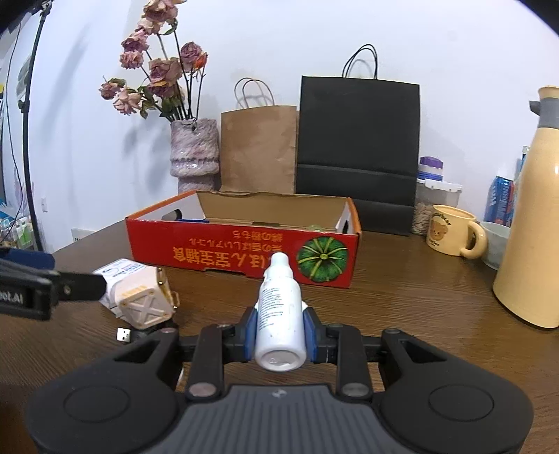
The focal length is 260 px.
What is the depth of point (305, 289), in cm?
31.1
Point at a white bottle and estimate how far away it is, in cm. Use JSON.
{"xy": [280, 350], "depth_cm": 11.2}
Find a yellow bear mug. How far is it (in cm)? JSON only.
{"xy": [451, 226], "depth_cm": 40.0}
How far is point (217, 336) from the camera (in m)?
0.087
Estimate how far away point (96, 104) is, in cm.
73.6
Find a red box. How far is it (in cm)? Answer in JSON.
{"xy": [208, 231], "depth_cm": 31.4}
